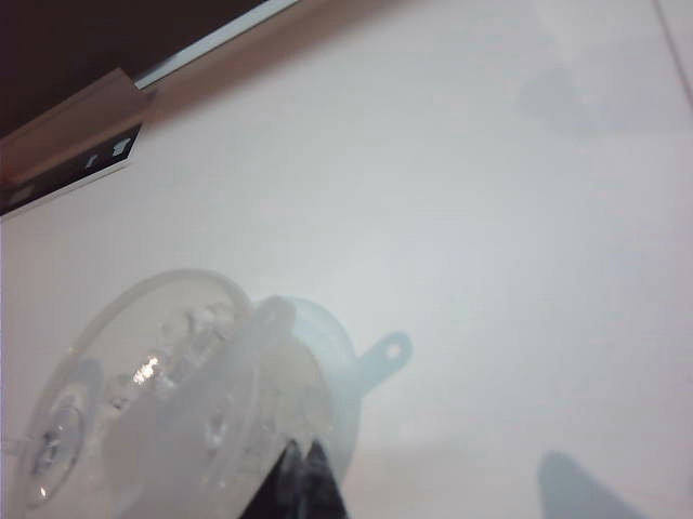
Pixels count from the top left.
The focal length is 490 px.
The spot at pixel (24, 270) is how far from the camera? 566 mm
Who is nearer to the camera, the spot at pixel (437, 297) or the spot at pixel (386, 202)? the spot at pixel (437, 297)
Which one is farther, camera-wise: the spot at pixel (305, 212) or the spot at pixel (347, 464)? the spot at pixel (305, 212)
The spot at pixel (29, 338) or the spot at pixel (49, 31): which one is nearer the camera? the spot at pixel (29, 338)
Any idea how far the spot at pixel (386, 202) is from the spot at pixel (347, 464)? 159 mm
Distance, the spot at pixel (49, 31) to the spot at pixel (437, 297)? 591 mm
